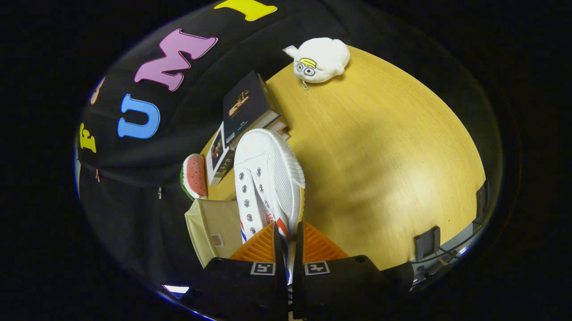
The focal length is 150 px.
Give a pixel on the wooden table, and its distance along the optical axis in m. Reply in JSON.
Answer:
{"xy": [380, 147], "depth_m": 0.254}

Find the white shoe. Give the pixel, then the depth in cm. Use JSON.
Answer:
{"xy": [268, 178], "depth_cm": 14.2}

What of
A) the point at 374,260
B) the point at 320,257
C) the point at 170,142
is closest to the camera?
the point at 320,257

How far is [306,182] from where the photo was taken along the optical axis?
347 mm

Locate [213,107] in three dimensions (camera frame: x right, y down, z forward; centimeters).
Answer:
(-41.9, -37.2, 66.2)

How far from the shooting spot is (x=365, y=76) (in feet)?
0.913

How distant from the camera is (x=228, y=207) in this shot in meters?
0.378

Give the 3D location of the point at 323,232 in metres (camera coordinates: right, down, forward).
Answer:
(0.077, 0.174, 0.298)

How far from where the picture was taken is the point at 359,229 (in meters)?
0.252

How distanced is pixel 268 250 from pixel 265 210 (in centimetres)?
6.2

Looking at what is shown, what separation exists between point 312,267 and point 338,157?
0.278m

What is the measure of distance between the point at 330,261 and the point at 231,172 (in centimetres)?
54.3

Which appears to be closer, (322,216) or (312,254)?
(312,254)

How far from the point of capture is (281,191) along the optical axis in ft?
0.440

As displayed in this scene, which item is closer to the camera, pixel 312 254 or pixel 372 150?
pixel 312 254

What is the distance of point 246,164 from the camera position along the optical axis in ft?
0.550

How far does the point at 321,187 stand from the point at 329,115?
0.202m

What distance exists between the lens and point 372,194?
251 mm

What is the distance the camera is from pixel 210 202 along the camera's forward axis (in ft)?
1.119
